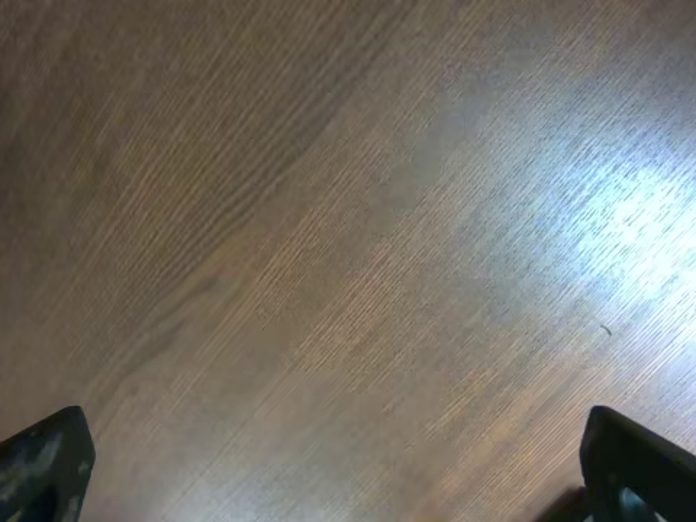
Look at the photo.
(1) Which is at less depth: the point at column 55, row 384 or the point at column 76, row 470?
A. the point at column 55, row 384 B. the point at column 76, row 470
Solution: B.
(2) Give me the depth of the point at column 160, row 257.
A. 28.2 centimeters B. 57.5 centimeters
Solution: A.
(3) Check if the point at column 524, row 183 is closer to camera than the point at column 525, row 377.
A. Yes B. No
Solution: A.
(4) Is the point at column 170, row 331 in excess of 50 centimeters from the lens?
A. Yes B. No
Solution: B.
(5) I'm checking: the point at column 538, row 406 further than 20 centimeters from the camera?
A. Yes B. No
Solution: A.
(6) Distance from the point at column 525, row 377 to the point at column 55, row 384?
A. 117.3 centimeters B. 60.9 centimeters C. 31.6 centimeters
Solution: C.
